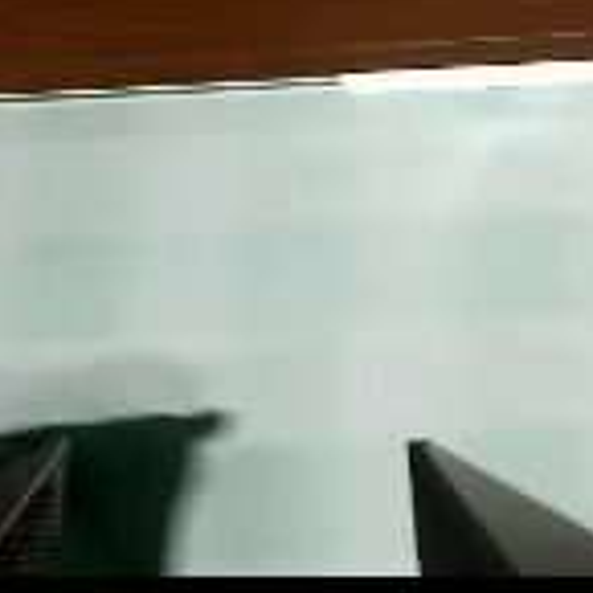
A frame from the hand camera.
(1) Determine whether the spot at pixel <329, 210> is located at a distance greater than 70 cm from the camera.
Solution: Nope.
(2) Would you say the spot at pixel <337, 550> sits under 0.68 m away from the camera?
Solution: Yep.
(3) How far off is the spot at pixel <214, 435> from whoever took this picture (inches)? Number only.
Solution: 12.8
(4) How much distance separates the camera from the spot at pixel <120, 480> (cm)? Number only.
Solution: 32.1
